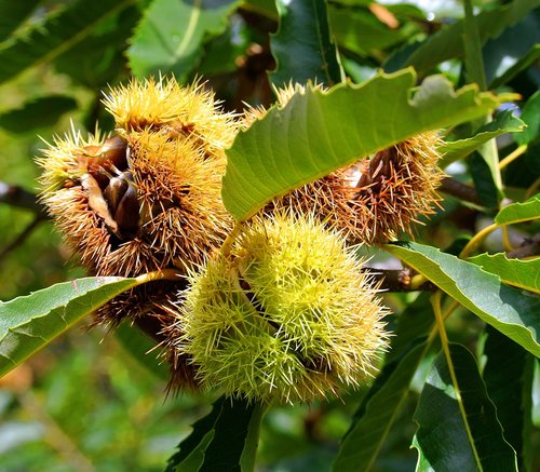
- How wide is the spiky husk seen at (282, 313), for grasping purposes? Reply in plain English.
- The spiky husk seen at (282, 313) has a width of 2.8 in.
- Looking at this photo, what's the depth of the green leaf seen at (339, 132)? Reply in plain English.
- In camera coordinates, the green leaf seen at (339, 132) has a depth of 14.0 in.
